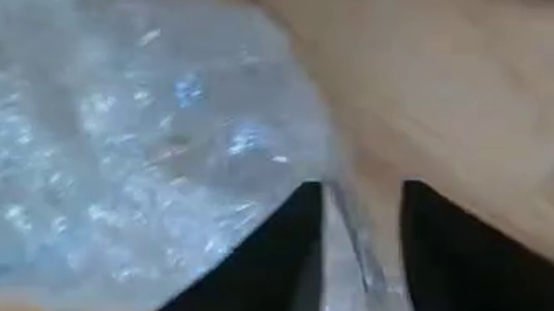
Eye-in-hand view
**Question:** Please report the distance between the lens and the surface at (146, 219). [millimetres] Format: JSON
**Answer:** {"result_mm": 249}

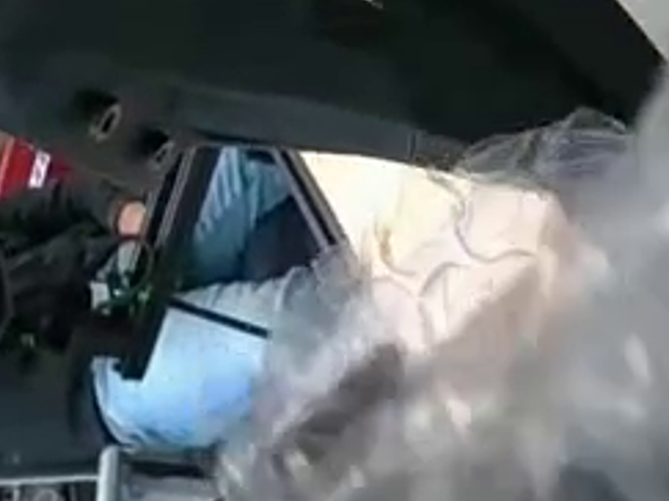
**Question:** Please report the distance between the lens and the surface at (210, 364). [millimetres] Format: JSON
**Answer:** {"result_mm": 1172}

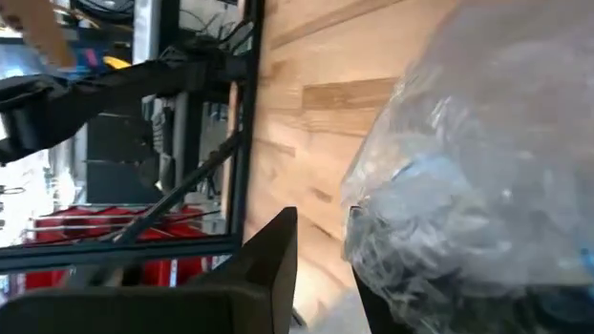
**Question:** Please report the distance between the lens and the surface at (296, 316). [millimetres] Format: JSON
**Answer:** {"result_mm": 437}

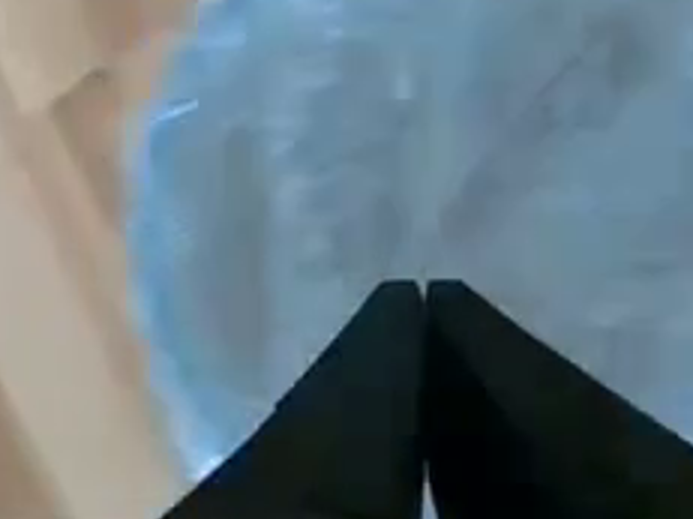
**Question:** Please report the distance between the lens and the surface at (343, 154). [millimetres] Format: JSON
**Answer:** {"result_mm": 226}

